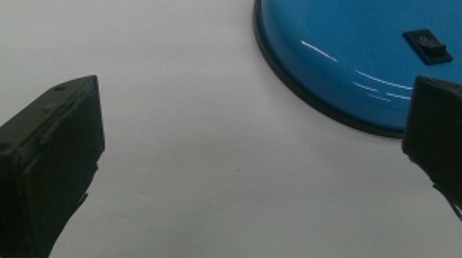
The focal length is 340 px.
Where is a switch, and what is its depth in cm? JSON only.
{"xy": [426, 46], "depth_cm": 16.6}
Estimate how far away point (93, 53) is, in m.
0.177
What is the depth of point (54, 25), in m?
0.186
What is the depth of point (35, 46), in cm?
17.6
